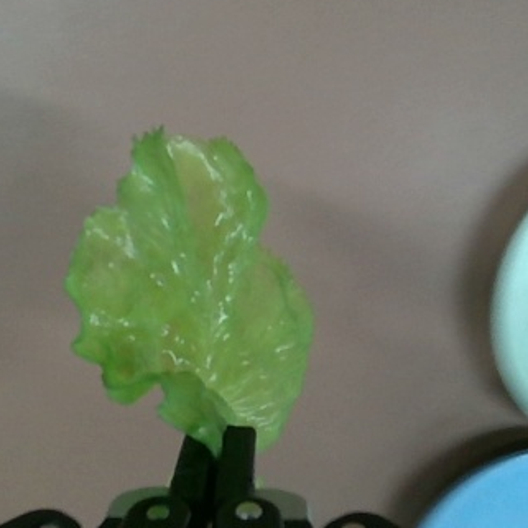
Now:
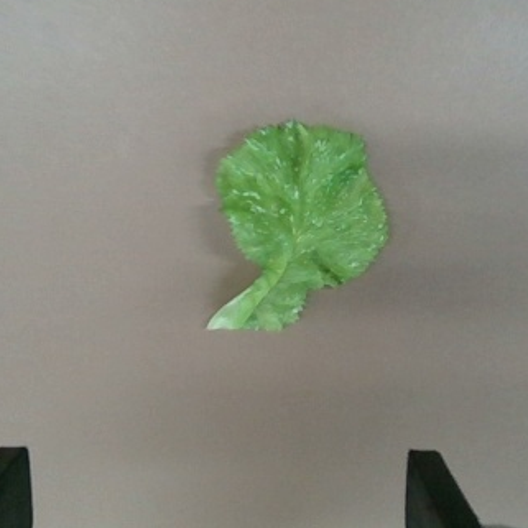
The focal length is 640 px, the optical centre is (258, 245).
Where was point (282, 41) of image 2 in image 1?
out of view
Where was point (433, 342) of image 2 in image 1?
[81, 480]
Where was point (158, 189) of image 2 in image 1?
out of view
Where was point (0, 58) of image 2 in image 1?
out of view
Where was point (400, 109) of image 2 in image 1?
[98, 183]
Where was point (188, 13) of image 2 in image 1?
out of view
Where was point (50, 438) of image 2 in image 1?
out of view
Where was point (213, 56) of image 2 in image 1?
out of view
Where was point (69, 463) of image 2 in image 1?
out of view
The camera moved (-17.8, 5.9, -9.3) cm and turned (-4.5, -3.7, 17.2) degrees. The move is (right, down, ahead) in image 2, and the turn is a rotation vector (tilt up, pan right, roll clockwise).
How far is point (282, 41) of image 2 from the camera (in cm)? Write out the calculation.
Match in image 1: out of view, so can't triangulate
Depth ≈ 43.4 cm
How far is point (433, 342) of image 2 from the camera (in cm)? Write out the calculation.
Match in image 1: (81, 480)
Lens distortion: small
Corrected for the turn = (81, 480) rotated by (4.5, 3.7, -17.2) degrees = (195, 456)
Disparity in x = 195 - 433 = -238 px
Pixels from centre = 195 - 258 = -63 px
Depth = (focal length × move right - pixels from centre × move ahead) / disparity = (640 × (-17.8) - (-63) × (-9.3)) / (-238) = (-11392 - 585.9) / (-238) = -11977.9 / (-238) = 50.3 cm
